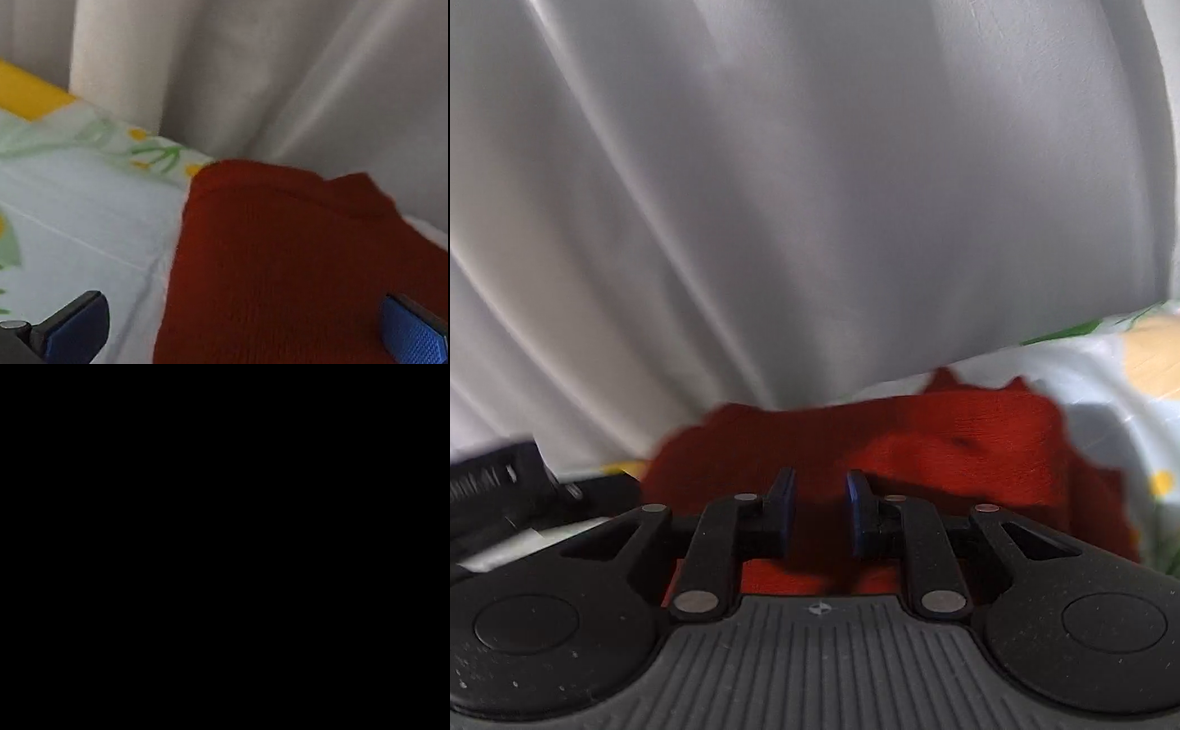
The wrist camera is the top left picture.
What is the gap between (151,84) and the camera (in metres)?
0.28

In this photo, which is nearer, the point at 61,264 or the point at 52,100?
the point at 61,264

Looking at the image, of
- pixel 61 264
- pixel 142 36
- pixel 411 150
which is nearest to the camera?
pixel 61 264

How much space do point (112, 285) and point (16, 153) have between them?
88 millimetres

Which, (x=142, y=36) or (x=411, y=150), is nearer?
(x=142, y=36)

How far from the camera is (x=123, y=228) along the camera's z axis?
8.79 inches

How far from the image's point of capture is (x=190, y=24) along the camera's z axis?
0.26m

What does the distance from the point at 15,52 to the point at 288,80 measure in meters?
0.18

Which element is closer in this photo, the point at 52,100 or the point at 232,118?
the point at 52,100

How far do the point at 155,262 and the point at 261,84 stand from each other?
0.14 meters

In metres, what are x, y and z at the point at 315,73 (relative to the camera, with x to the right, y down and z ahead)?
(0.054, -0.064, 0.281)

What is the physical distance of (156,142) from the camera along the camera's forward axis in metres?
0.27

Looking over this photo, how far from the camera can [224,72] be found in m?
0.29

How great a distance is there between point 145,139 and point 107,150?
0.078 ft

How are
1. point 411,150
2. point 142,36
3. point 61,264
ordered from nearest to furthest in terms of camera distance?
1. point 61,264
2. point 142,36
3. point 411,150

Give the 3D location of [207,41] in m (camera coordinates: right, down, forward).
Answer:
(-0.010, -0.082, 0.279)

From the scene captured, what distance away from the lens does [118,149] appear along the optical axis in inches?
10.25

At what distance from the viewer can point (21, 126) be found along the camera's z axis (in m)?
0.25

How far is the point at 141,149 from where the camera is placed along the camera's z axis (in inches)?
10.45

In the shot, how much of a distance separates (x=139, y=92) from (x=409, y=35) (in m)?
0.16

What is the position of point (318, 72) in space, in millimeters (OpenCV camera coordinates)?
(55, -64, 281)

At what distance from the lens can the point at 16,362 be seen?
0.08 meters

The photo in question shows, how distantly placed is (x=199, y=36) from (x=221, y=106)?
54 millimetres
